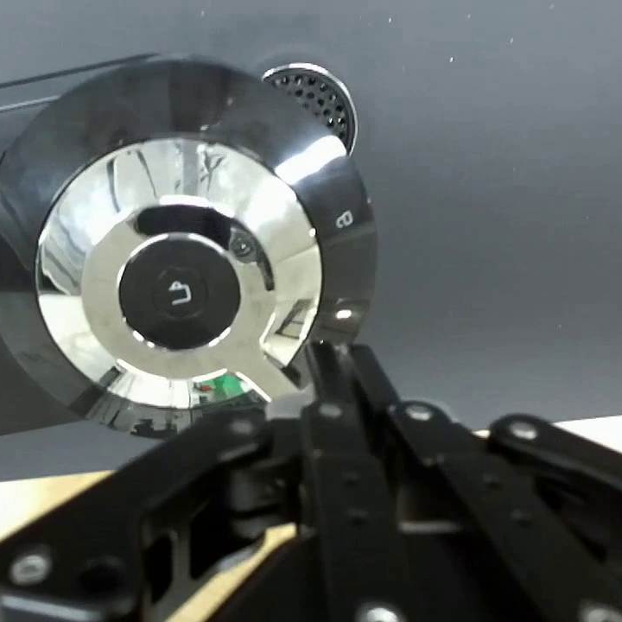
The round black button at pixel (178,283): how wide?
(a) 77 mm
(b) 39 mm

(b)

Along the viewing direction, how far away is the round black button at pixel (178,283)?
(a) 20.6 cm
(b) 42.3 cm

(a)

